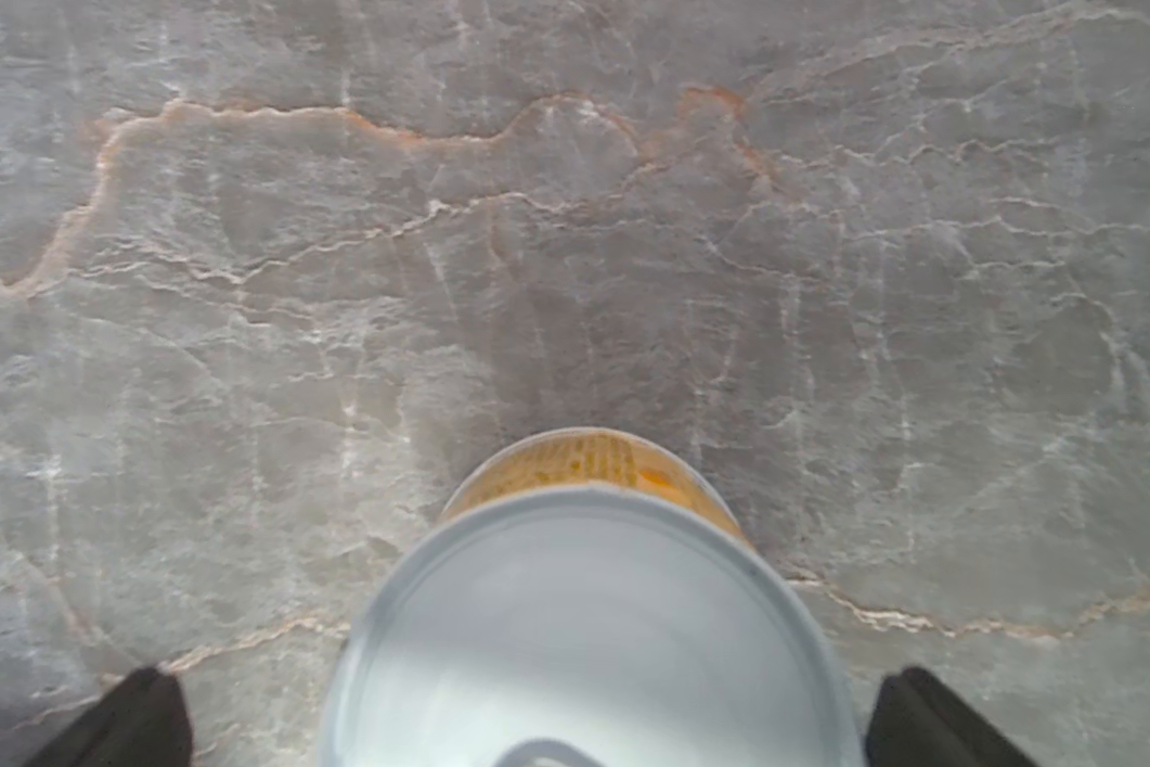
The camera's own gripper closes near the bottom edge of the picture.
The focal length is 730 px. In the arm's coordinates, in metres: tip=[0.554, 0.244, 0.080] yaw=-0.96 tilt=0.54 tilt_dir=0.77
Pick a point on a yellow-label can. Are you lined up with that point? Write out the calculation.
Yellow-label can: pixel (590, 727)
Spot straight below the gripper: (528, 699)
Offset right in the image ≈ 0.009 m
Offset up in the image ≈ -0.003 m
Image right, in the arm's axes = (cos(yaw), sin(yaw)) = (cos(-0.96), sin(-0.96)) = (0.574, -0.819)
Image up, in the arm's axes = (-sin(yaw), cos(yaw)) = (0.819, 0.574)
Move = offset right × image right + offset up × image up = 0.009 × (0.574, -0.819) + (-0.003) × (0.819, 0.574) = (0.003, -0.009) m
New position = tip + move = (0.554, 0.244) + (0.003, -0.009) = (0.557, 0.235) m
Distance to move = √(0.003² + (-0.009)²) = 0.009 m
Lined up (within 0.02 m)? 0.009 < 0.02, so yes
